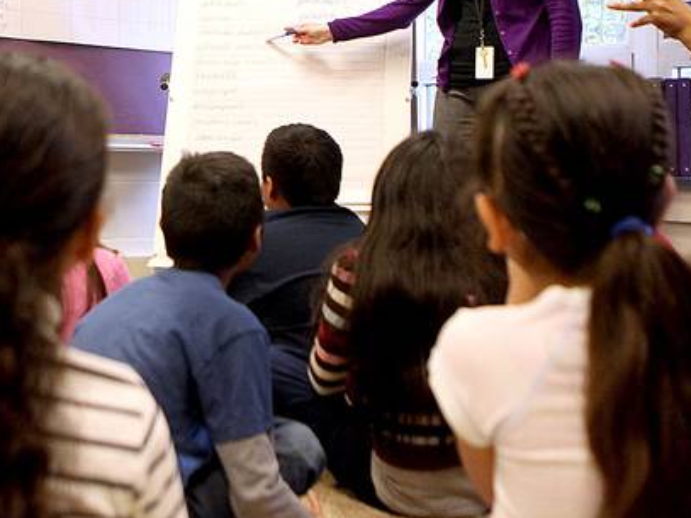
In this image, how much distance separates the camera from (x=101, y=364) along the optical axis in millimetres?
818

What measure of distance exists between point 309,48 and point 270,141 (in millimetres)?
910

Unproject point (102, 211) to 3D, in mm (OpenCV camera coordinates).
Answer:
(-216, -43, 878)

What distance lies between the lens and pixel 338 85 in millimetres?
3199

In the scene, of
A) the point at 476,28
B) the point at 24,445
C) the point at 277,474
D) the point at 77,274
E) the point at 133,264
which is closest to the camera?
the point at 24,445

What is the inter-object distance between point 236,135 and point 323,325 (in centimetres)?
148

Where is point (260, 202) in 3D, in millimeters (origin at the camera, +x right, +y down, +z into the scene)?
(-153, -102, 1776)

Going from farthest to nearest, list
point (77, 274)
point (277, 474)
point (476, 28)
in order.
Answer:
point (476, 28) > point (77, 274) > point (277, 474)

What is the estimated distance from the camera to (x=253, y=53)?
3.25 meters

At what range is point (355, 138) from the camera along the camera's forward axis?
125 inches

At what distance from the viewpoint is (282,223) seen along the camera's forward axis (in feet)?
7.31

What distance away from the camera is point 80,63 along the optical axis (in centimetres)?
377

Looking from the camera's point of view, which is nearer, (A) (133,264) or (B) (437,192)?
(B) (437,192)

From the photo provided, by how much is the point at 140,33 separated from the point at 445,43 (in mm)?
1441

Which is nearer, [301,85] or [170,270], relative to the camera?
[170,270]

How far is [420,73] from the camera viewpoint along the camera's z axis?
405 centimetres

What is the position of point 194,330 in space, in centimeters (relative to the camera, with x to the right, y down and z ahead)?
(-24, 11, 160)

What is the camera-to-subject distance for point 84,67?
12.4 feet

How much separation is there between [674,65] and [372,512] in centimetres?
192

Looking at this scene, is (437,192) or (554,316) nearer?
(554,316)

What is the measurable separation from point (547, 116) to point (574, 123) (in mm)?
26

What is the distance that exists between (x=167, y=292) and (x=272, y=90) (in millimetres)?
1708

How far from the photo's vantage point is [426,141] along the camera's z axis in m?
1.82
